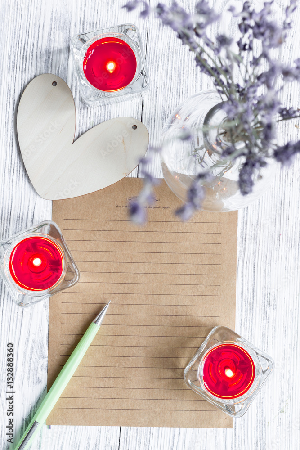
nearer of the round glass vase @ [206, 155] and the square glass candle holder @ [228, 371]:
the round glass vase
distance the kraft paper letter @ [142, 308] to the square glass candle holder @ [228, 371]:
81 mm
the red candle @ [228, 371] distance from lens:
407 mm
viewer distance to point [187, 78]:
425 mm
the wooden heart with hole @ [66, 154] to the round glass vase @ [206, 155] dist:
121 mm
camera-to-kraft paper letter distance:
422 mm
